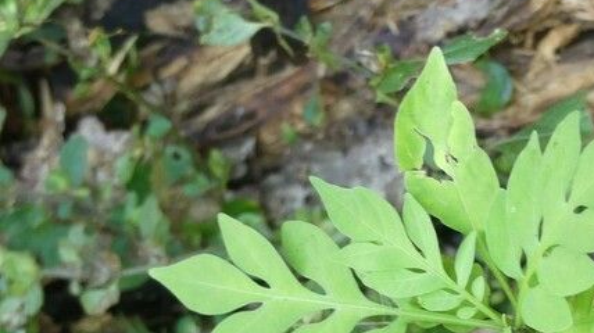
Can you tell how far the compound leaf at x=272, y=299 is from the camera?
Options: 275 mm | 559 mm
559 mm
